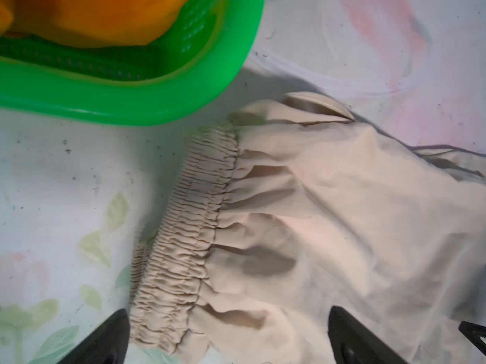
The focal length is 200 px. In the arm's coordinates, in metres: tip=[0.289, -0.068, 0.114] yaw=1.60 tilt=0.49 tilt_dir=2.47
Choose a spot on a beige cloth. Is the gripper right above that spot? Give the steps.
Beige cloth: at (313, 217)
Where the gripper would land: (203, 270)
Offset right in the image ≈ 0.095 m
Offset up in the image ≈ 0.026 m
Image right, in the arm's axes = (cos(yaw), sin(yaw)) = (cos(1.60), sin(1.60)) = (-0.029, 1.000)
Image up, in the arm's axes = (-sin(yaw), cos(yaw)) = (-1.000, -0.029)
Move = offset right × image right + offset up × image up = 0.095 × (-0.029, 1.000) + 0.026 × (-1.000, -0.029) = (-0.029, 0.094) m
New position = tip + move = (0.289, -0.068) + (-0.029, 0.094) = (0.260, 0.026) m
Length of the move = √((-0.029)² + 0.094²) = 0.098 m
Lined up (within 0.02 m)? 0.098 ≥ 0.02, so no
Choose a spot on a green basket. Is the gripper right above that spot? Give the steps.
Green basket: at (147, 85)
Where the gripper would land: (203, 270)
Offset right in the image ≈ -0.031 m
Offset up in the image ≈ 0.096 m
Image right, in the arm's axes = (cos(yaw), sin(yaw)) = (cos(1.60), sin(1.60)) = (-0.029, 1.000)
Image up, in the arm's axes = (-sin(yaw), cos(yaw)) = (-1.000, -0.029)
Move = offset right × image right + offset up × image up = -0.031 × (-0.029, 1.000) + 0.096 × (-1.000, -0.029) = (-0.095, -0.034) m
New position = tip + move = (0.289, -0.068) + (-0.095, -0.034) = (0.194, -0.102) m
Length of the move = √((-0.095)² + (-0.034)²) = 0.101 m
Lined up (within 0.02 m)? 0.101 ≥ 0.02, so no
